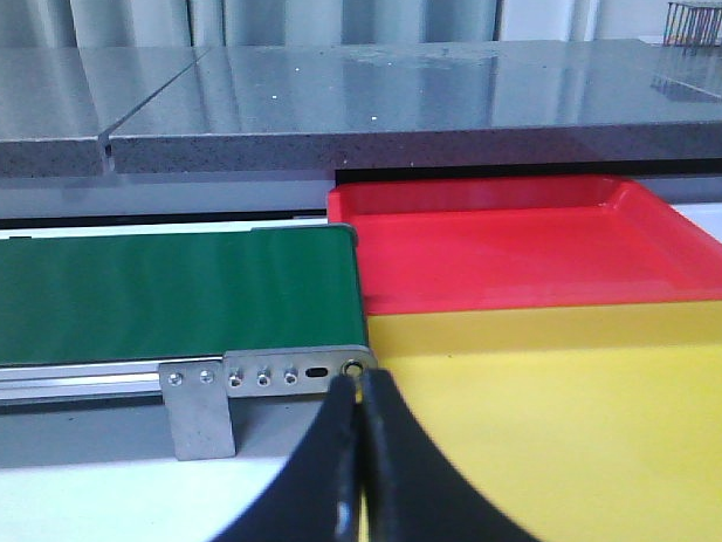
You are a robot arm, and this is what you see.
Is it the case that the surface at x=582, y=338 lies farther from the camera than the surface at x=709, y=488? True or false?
True
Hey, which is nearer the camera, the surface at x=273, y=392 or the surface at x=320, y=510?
The surface at x=320, y=510
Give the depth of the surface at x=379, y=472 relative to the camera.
0.080 meters
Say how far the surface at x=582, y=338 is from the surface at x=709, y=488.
0.126 meters
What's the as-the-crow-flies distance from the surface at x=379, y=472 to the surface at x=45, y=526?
0.288 meters
